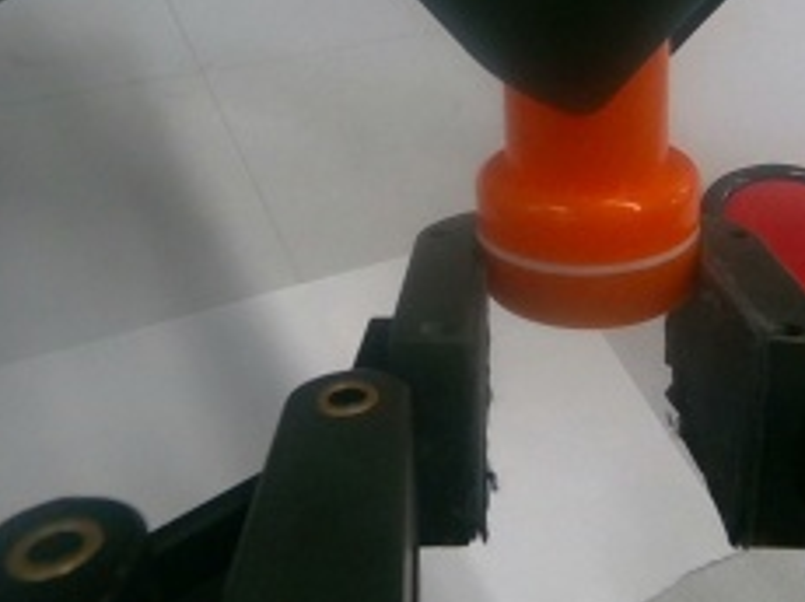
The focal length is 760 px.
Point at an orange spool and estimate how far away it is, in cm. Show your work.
Pixel: (589, 187)
Opposite edges: (482, 224), (694, 174)
Size in the image = sqrt((694 - 482)**2 + (224 - 174)**2) = 218 px
Actual size ~ 2.3 cm
Depth = focal length * actual size / size in the image = 760 * 2.3 / 218 = 8.0 cm
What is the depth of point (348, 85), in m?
0.249
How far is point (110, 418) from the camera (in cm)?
16.2
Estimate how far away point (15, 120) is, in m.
0.214
